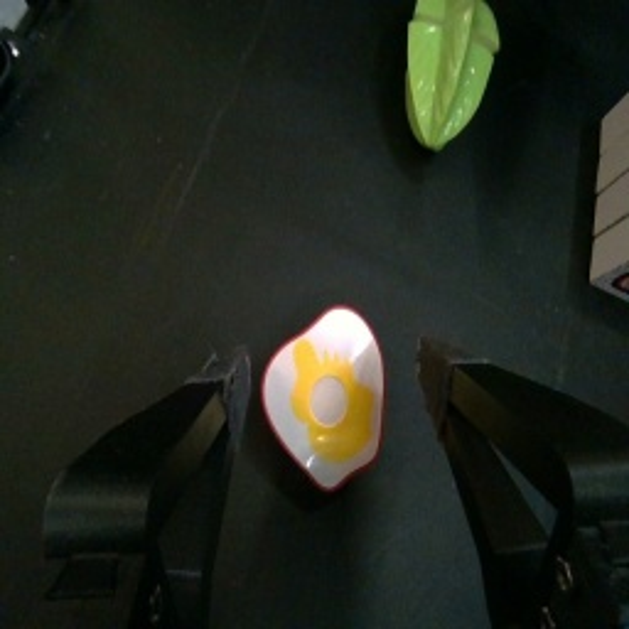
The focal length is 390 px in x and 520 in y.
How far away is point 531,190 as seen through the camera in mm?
235

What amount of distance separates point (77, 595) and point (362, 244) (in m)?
0.168

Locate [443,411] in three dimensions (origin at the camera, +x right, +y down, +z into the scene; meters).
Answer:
(0.042, 0.024, 0.126)

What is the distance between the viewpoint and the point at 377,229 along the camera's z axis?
21.1cm

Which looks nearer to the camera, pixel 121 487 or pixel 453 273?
pixel 121 487

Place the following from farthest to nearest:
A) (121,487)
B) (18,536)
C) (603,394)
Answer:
(603,394)
(18,536)
(121,487)

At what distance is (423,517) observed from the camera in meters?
0.178

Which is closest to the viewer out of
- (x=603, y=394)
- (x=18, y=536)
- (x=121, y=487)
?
(x=121, y=487)

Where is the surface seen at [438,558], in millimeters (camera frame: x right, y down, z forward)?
(56, 84, 175)

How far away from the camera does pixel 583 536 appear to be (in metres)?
0.070

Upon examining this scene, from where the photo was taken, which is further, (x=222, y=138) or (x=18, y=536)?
(x=222, y=138)

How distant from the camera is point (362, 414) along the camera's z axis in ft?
0.525

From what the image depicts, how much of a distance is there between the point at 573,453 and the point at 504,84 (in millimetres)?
234

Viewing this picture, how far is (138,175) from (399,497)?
0.576 ft

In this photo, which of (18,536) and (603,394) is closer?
(18,536)

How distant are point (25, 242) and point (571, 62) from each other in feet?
1.123

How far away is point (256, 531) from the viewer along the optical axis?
16.5 cm

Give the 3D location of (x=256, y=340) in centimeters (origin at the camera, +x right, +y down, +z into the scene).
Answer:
(-2.9, 1.0, 18.6)

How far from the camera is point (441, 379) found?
125 mm

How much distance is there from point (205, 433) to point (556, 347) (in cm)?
19.6

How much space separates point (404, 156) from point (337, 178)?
0.140ft

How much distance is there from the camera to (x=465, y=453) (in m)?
0.116

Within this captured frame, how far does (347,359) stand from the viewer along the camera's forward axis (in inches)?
6.37
